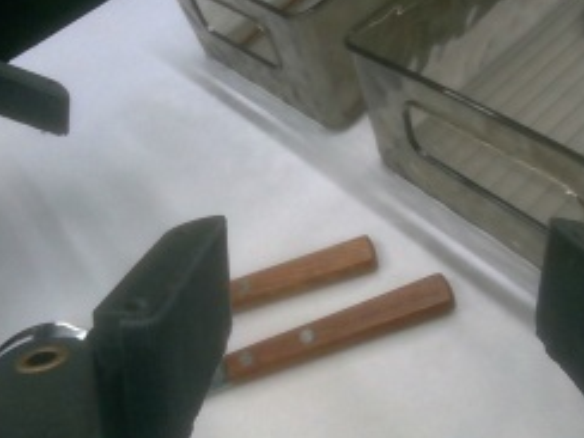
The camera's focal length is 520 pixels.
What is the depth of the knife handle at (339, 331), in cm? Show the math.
Physical size: about 9.8 cm
Endpoints: (225, 374), (449, 290)
Apparent size = sqrt((449 - 225)^2 + (374 - 290)^2) = 239 px
Distance = focal length * physical size / apparent size = 520 * 9.8 / 239 = 21.3 cm
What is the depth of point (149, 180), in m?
0.309
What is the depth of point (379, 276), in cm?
23.4
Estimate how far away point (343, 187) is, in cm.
27.0
